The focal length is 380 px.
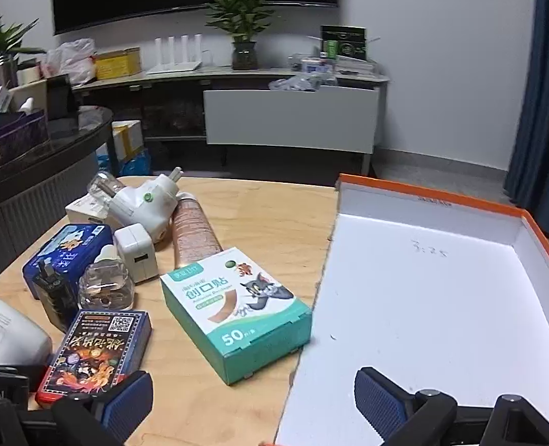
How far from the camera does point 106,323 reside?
0.232 m

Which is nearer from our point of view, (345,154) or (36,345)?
(36,345)

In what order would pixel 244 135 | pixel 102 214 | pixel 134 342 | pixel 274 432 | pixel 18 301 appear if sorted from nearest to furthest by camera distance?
pixel 274 432 → pixel 134 342 → pixel 18 301 → pixel 102 214 → pixel 244 135

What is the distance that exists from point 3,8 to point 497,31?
2622 millimetres

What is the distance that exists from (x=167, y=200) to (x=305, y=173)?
1.238 meters

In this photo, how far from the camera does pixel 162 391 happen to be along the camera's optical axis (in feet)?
0.680

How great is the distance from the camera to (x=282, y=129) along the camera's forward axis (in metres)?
1.329

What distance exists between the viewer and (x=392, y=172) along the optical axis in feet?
5.362

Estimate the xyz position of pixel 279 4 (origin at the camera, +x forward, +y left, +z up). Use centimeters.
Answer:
(148.7, -3.4, 97.9)

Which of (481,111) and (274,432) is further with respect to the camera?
(481,111)

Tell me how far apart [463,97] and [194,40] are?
1.260 metres

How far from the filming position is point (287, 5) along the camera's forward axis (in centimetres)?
147.8

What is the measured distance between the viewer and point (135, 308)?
291 millimetres

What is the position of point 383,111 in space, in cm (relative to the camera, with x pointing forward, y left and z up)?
(141.6, -42.6, 45.0)

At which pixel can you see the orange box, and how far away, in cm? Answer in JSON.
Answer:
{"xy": [428, 309], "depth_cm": 28.6}

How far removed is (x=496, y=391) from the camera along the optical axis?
21.1cm

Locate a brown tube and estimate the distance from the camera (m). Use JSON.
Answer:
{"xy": [195, 233], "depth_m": 0.348}

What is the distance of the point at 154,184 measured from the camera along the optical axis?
0.370m

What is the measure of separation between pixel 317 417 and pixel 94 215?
1.023ft
